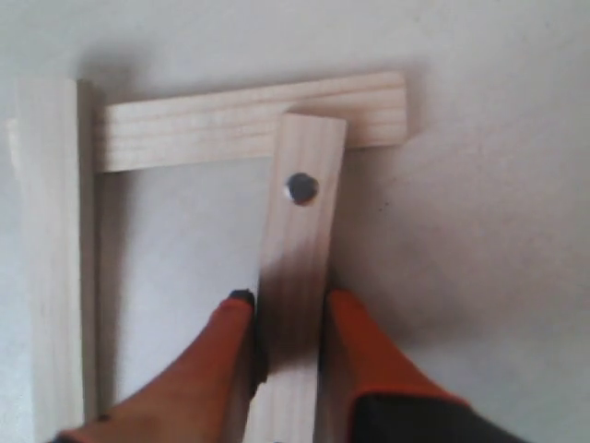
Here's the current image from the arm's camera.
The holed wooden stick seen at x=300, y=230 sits 29 millimetres from the gripper's fingertips.
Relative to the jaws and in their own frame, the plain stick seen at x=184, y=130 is 27 millimetres to the left, 48 millimetres up and 15 millimetres forward.
